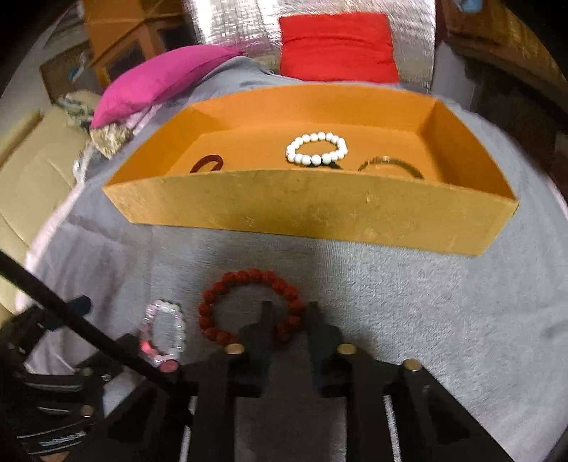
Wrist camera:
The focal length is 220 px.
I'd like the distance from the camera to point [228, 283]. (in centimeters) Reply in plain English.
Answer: The estimated depth of point [228, 283] from the camera is 14.2 centimeters.
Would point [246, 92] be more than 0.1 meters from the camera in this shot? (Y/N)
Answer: Y
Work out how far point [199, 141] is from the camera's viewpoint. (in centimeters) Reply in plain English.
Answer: The distance from the camera to point [199, 141] is 29.6 centimeters.
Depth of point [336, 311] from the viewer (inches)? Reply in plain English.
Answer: From the lens, point [336, 311] is about 4.9 inches away.
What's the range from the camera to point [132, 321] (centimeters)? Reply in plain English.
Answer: From where the picture was taken, point [132, 321] is about 13.8 centimeters away.
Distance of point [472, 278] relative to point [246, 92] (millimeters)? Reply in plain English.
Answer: The estimated distance from point [472, 278] to point [246, 92] is 329 millimeters.
